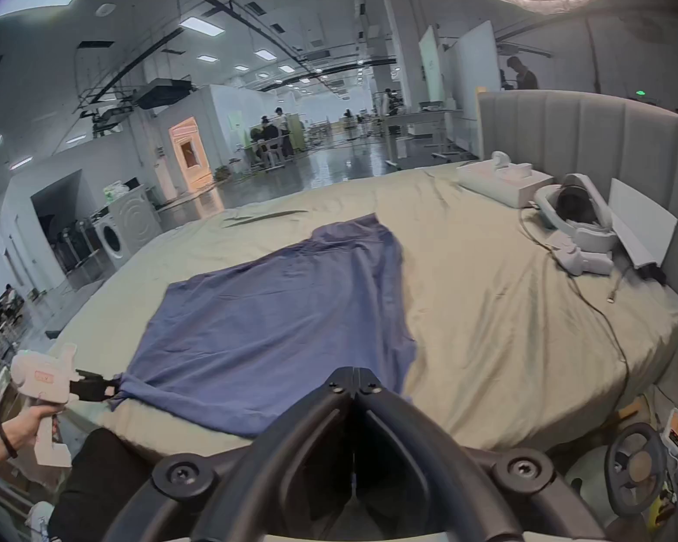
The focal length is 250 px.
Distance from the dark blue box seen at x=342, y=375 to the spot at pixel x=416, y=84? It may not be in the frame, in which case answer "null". null
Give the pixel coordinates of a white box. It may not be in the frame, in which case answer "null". x=503, y=185
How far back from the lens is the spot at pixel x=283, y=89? Maybe 5.77 m.
